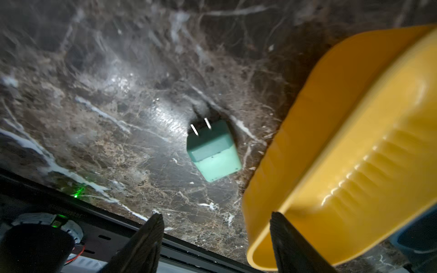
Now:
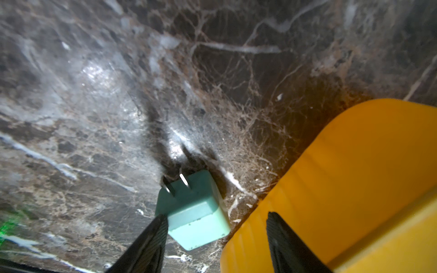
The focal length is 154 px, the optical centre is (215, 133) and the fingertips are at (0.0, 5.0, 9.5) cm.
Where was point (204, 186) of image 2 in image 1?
[221, 128]
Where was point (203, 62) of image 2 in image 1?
[208, 28]
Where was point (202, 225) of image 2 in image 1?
[222, 157]
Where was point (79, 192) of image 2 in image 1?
[132, 143]
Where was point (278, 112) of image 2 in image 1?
[272, 61]
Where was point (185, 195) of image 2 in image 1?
[207, 134]
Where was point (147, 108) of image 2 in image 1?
[173, 70]
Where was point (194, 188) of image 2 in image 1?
[214, 130]
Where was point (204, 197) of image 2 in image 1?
[222, 134]
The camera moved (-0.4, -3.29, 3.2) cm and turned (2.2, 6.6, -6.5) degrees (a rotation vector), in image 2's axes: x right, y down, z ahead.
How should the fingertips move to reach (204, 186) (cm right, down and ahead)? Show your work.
In image 1: (221, 128)
Lens distortion: small
Corrected for the turn = (221, 128) rotated by (-2.2, -6.6, 6.5) degrees = (203, 134)
Parallax in y = 134 − 186 = -52 px
Pixels from centre = 134 − 133 = 1 px
Depth = (focal length × move down − pixels from centre × move ahead) ÷ parallax = (154 × (-3.29) − 1 × 3.2) ÷ (-52) = (-506.66 − 3.2) ÷ (-52) = -509.86 ÷ (-52) = 9.8 cm
Right of the camera ≈ -0.7 cm
Down from the camera ≈ 3.2 cm
Offset = (right, down, depth) − fingertips = (-0.7, 3.2, 9.8) − (0.0, 5.0, 9.5) = (-0.7, -1.8, 0.3) cm
Between the fingers? maybe
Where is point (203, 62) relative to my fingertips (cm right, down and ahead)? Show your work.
In image 1: (208, 28)
Lens distortion: small, but non-square pixels can throw off triangulation
Depth ≈ 8.0 cm
Right of the camera ≈ -0.6 cm
Down from the camera ≈ -3.5 cm
Offset = (right, down, depth) − fingertips = (-0.6, -3.5, 8.0) − (0.0, 5.0, 9.5) = (-0.6, -8.5, -1.5) cm
Between the fingers? no
